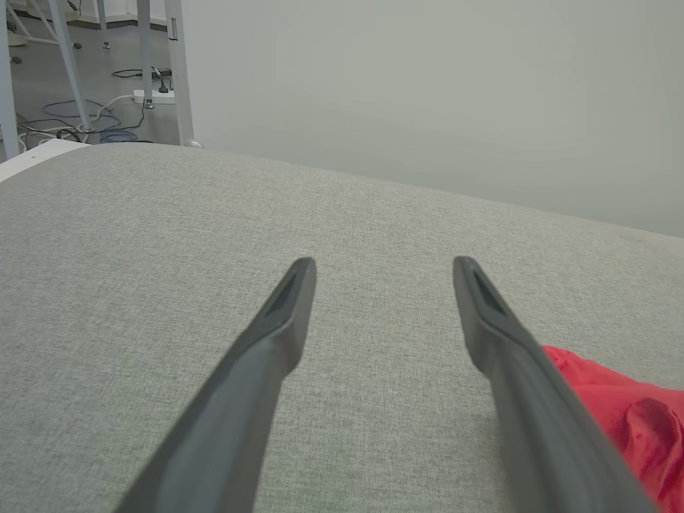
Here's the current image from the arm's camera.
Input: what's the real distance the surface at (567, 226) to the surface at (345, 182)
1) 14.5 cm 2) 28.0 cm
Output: 2)
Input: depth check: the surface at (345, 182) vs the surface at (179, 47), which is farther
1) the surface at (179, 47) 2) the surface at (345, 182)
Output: 1)
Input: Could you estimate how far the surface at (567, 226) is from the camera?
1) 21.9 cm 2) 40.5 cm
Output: 2)
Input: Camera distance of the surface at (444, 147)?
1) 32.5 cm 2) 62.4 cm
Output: 2)
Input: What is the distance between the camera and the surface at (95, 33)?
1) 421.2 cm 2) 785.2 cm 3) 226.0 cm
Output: 3)
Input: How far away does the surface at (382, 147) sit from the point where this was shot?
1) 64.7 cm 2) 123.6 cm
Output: 1)
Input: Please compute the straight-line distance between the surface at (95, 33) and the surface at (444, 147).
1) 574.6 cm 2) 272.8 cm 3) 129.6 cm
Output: 2)
